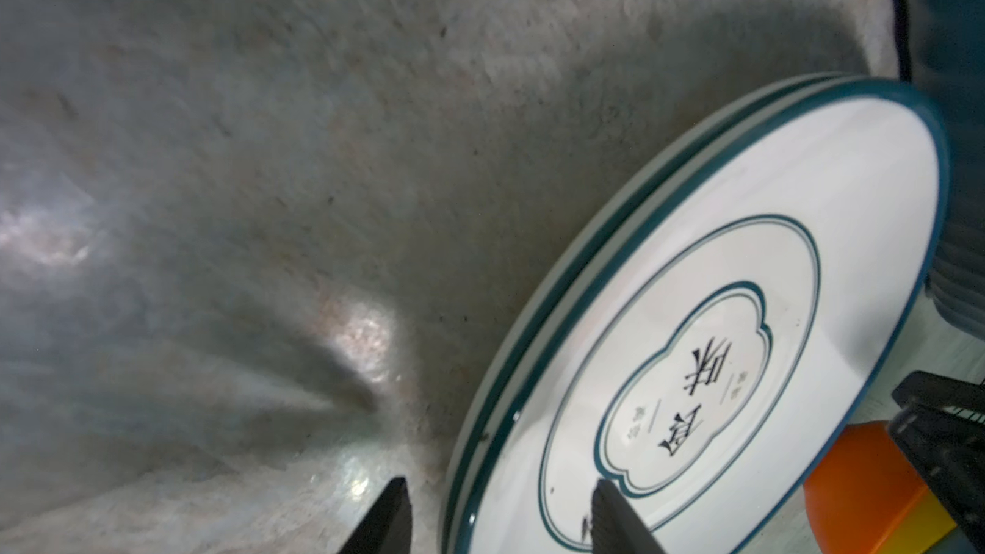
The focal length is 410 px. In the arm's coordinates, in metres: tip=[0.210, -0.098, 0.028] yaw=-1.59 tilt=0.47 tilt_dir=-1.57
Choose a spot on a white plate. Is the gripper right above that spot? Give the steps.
White plate: at (685, 380)
Spot straight below the gripper: (494, 498)
Offset right in the picture ≈ 0.078 m
Offset up in the picture ≈ -0.008 m (measured in the arm's xy plane; from this camera angle, the point appears above the landing spot)
Picture right, in the arm's axes = (cos(yaw), sin(yaw)) = (cos(-1.59), sin(-1.59)) = (-0.019, -1.000)
Picture up, in the arm's axes = (-sin(yaw), cos(yaw)) = (1.000, -0.019)
Move = offset right × picture right + offset up × picture up = 0.078 × (-0.019, -1.000) + (-0.008) × (1.000, -0.019) = (-0.009, -0.078) m
New position = tip + move = (0.210, -0.098) + (-0.009, -0.078) = (0.201, -0.176) m
Distance to move = √((-0.009)² + (-0.078)²) = 0.079 m
Lined up (within 0.02 m)? 0.079 ≥ 0.02, so no
